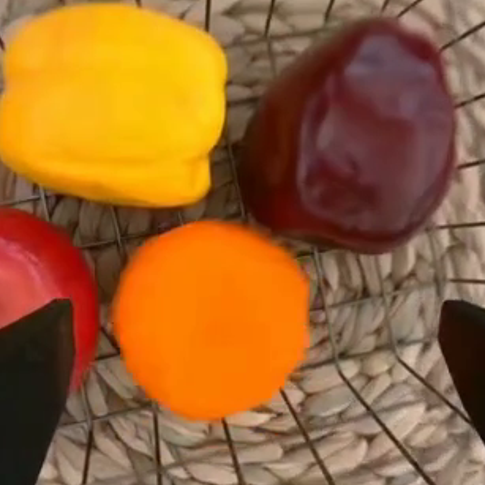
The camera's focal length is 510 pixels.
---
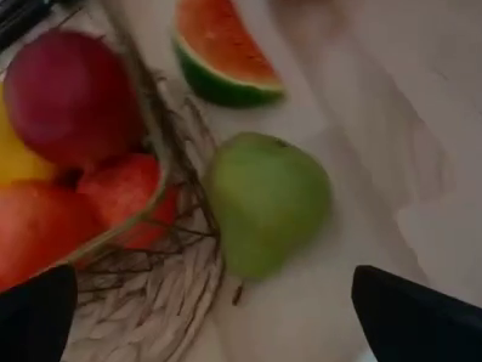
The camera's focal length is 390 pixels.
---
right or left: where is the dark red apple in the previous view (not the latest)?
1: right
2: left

1

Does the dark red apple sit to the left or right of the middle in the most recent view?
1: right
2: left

2

